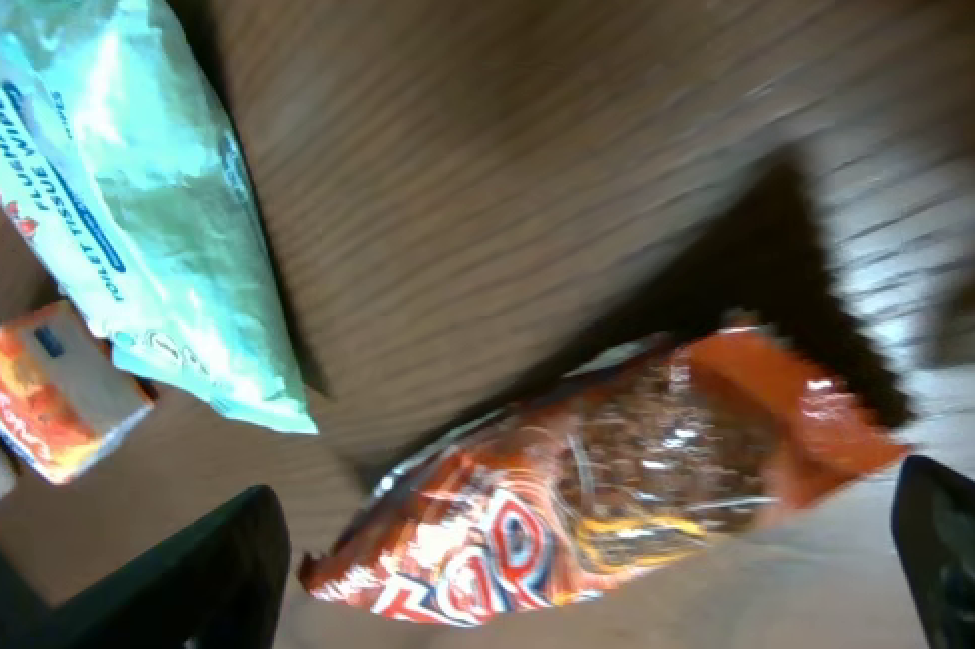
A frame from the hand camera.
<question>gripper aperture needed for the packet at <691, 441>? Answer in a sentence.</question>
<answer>The packet at <691, 441> has a width of 4.0 cm.</answer>
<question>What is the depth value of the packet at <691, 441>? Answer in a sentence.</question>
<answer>The distance from the camera to the packet at <691, 441> is 10.7 cm.</answer>
